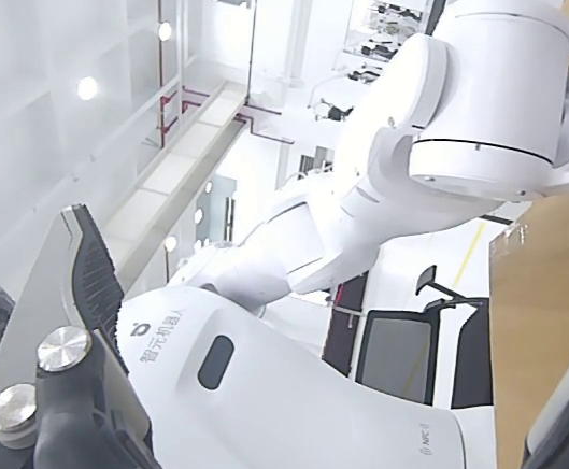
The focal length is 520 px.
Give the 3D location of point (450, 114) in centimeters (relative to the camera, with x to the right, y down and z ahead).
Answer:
(8.2, -5.5, 25.3)

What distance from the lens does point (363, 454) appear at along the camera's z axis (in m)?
0.504

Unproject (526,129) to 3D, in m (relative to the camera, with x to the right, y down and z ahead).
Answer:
(0.116, -0.045, 0.239)

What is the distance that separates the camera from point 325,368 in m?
0.585

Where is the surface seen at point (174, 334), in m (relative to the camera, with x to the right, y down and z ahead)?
(-0.105, 0.101, 0.542)

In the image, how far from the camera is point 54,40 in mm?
4494

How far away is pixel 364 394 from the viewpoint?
561mm

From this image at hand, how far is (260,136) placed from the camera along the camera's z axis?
6373mm

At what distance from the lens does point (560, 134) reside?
25.0 cm

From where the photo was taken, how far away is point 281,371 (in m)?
0.556

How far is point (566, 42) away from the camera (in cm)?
23.8

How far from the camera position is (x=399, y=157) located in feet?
0.951
